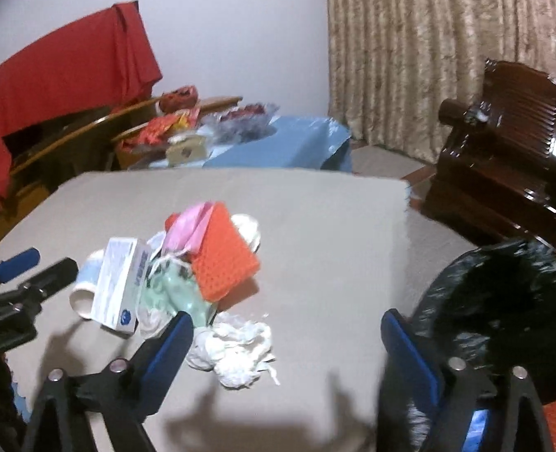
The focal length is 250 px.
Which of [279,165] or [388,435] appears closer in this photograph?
[388,435]

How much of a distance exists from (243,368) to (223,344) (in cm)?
2.5

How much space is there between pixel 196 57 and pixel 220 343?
1.997 m

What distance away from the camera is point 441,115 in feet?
3.015

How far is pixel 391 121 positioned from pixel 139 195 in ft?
6.929

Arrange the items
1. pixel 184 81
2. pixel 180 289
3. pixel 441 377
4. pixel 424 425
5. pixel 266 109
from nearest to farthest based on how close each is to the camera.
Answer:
pixel 441 377 < pixel 424 425 < pixel 180 289 < pixel 266 109 < pixel 184 81

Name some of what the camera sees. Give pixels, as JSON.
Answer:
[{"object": "black-lined bin", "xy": [526, 324]}]

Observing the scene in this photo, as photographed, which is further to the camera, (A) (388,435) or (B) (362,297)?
(B) (362,297)

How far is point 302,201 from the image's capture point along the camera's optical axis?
421 mm

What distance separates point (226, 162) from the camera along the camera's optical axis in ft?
2.052

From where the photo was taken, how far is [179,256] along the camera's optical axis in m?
0.256

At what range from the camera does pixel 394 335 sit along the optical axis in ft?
0.288

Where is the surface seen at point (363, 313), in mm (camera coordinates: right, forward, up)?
(86, 234, -87)

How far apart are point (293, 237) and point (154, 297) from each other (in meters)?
0.196

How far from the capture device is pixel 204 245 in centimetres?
27.3

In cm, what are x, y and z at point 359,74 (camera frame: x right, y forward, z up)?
(74.5, 197.7, 143.6)

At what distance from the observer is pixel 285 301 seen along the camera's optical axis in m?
0.259

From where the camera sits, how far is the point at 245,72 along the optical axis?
70.94 inches
